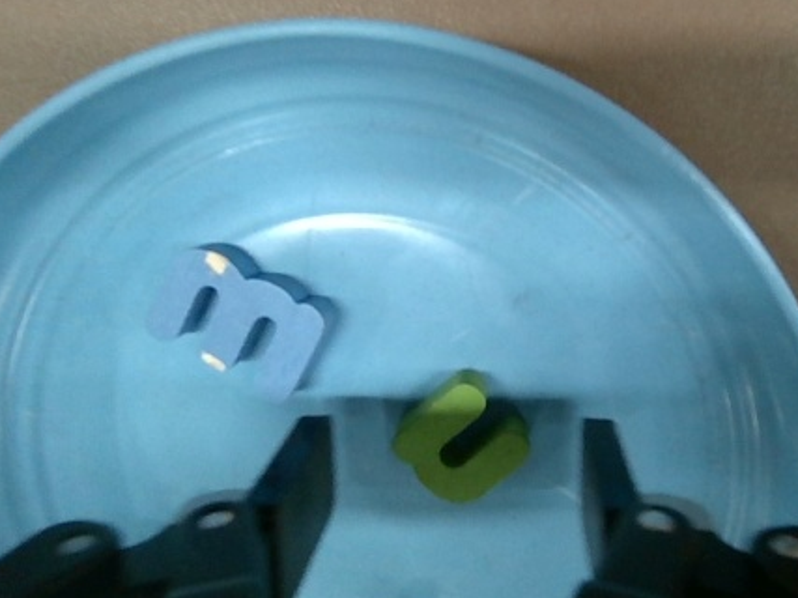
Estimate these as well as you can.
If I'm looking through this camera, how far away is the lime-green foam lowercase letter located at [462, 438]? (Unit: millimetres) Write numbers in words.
One hundred sixty-two millimetres
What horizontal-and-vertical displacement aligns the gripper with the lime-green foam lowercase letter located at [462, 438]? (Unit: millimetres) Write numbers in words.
Two millimetres to the right, then ten millimetres up
